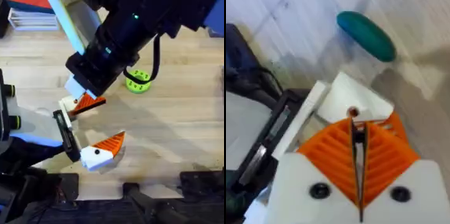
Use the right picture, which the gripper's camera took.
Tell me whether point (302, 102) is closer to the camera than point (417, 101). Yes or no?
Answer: yes
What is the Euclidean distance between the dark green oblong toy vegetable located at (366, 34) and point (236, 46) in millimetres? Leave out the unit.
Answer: 212
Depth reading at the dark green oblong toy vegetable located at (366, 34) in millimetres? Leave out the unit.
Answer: 356
